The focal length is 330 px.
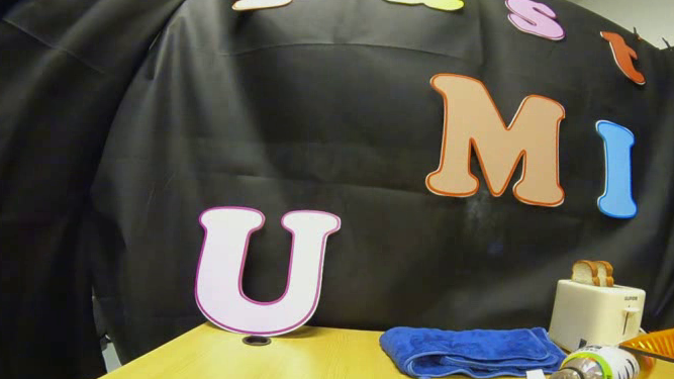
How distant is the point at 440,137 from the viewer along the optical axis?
2.142 feet

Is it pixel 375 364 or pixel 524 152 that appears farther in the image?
pixel 524 152

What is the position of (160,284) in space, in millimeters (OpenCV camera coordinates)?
(-391, 206, 600)

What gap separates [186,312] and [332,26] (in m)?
0.816

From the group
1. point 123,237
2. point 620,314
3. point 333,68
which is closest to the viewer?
point 620,314

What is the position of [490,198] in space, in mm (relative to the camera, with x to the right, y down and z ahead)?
(319, 9, 627)

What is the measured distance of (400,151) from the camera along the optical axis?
0.655 meters

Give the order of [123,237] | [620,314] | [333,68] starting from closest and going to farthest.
[620,314] → [123,237] → [333,68]

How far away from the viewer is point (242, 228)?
0.643 m

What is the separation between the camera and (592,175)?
617 mm

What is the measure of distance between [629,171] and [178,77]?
1.155m

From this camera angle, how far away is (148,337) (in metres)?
0.576

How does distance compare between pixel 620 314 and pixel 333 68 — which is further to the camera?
pixel 333 68

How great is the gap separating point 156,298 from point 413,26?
3.029 ft

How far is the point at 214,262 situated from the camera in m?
0.608

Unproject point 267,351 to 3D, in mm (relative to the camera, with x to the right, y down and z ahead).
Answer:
(-123, 292, 459)

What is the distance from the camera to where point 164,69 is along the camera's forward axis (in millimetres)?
655

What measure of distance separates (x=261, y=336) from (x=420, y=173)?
18.93 inches

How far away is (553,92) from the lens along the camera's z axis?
648 mm

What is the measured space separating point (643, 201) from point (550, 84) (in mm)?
442

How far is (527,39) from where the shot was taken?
680 mm

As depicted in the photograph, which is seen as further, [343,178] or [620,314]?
[343,178]

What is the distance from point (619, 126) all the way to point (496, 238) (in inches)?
21.46
